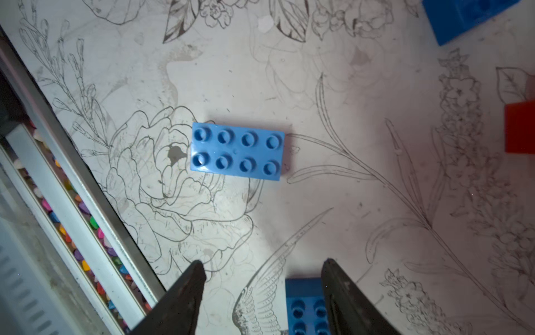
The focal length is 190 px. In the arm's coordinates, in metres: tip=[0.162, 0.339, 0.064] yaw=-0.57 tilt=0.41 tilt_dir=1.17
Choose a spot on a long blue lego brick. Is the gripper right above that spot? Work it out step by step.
Long blue lego brick: at (237, 150)
Spot straight below the gripper: (269, 227)
Gap right in the image ≈ -0.021 m
Gap up in the image ≈ 0.057 m
Image right, in the arm's axes = (cos(yaw), sin(yaw)) = (cos(-0.57), sin(-0.57)) = (0.842, -0.540)
Image up, in the arm's axes = (-sin(yaw), cos(yaw)) = (0.540, 0.842)
Move = gap right × image right + gap up × image up = -0.021 × (0.842, -0.540) + 0.057 × (0.540, 0.842) = (0.013, 0.059) m
New position = tip + move = (0.162, 0.339) + (0.013, 0.059) = (0.175, 0.398) m
Distance to move = √(0.013² + 0.059²) = 0.060 m
Lined up (within 0.02 m)? 0.060 ≥ 0.02, so no
